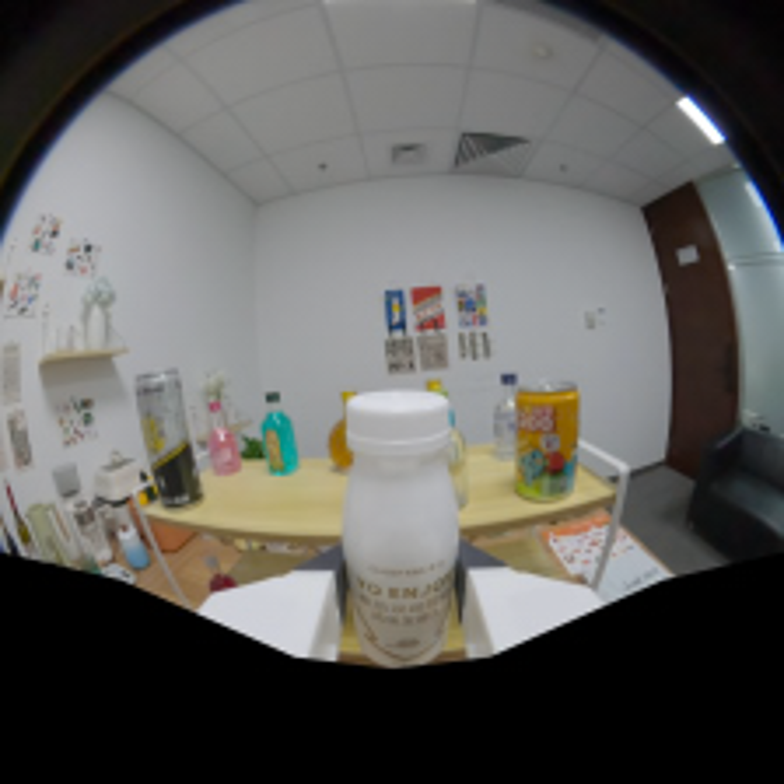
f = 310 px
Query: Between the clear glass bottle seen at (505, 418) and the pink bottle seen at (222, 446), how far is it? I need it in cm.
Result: 34.7 centimeters
